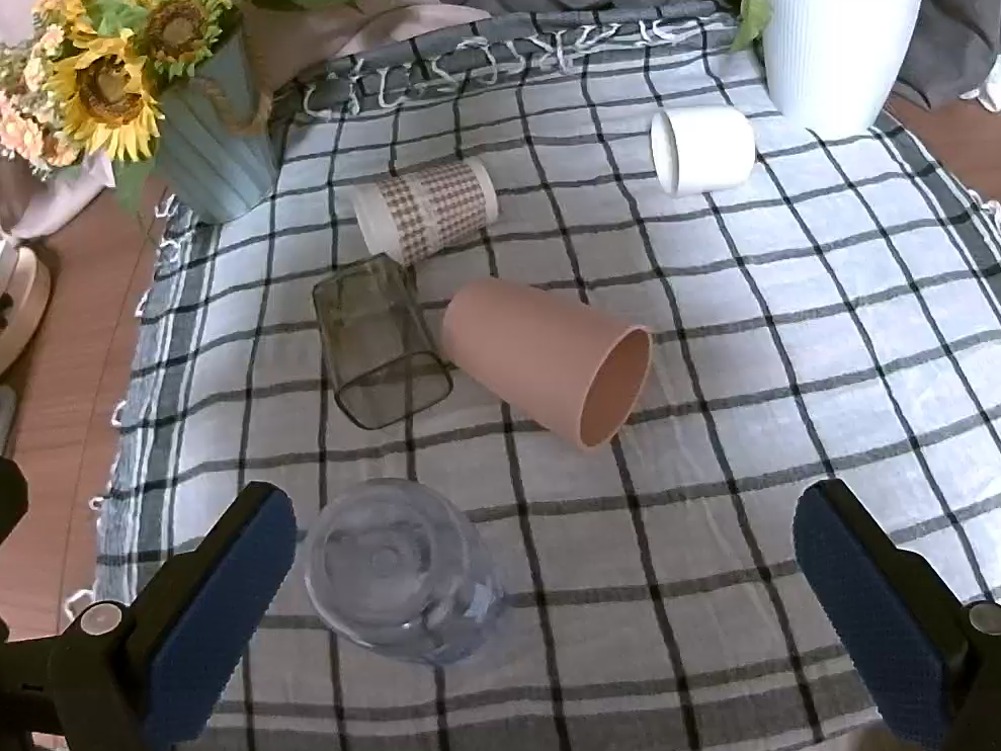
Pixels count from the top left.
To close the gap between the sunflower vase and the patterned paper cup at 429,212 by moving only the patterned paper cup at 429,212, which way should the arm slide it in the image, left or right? left
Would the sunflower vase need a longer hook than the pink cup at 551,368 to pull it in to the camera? yes
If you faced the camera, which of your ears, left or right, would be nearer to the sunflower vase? right
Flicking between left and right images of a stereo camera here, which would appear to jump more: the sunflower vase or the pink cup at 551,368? the pink cup
